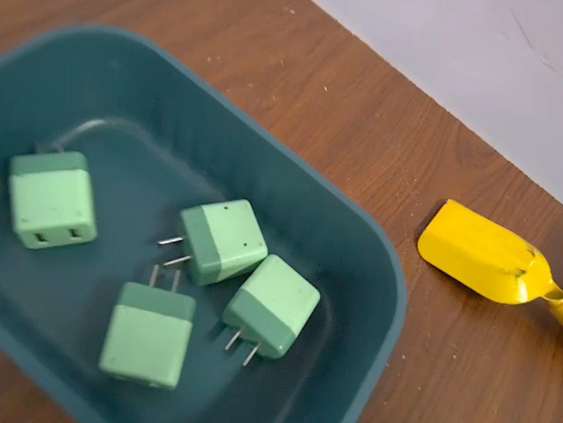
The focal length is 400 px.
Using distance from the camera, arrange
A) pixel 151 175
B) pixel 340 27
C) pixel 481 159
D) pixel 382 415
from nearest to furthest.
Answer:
pixel 382 415 < pixel 151 175 < pixel 481 159 < pixel 340 27

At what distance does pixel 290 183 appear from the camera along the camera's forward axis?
0.236m

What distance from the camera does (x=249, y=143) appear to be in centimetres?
23.5

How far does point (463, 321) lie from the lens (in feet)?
0.970

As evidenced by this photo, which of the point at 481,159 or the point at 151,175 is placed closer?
the point at 151,175

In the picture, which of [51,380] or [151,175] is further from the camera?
[151,175]

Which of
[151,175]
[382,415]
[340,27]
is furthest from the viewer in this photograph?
[340,27]

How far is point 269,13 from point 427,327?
0.300 meters

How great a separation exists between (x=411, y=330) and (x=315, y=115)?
0.180m

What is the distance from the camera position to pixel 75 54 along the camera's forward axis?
22.7 cm

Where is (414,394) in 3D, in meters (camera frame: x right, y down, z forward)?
(0.085, 0.111, 0.256)

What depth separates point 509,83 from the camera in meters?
0.408

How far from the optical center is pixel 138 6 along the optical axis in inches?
13.84

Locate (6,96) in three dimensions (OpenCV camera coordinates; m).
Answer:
(-0.149, -0.057, 0.209)

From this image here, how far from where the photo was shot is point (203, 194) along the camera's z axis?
0.268 metres

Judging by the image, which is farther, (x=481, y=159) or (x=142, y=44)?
(x=481, y=159)

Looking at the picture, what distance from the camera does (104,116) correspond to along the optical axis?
0.868ft

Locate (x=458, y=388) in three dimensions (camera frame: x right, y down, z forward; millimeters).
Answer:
(118, 112, 269)

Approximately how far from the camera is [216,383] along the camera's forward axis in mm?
217

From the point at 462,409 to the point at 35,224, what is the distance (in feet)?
0.925

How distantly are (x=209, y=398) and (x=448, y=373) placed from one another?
0.539ft

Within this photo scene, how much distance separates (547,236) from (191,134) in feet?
1.044

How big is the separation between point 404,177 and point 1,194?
29.5 centimetres
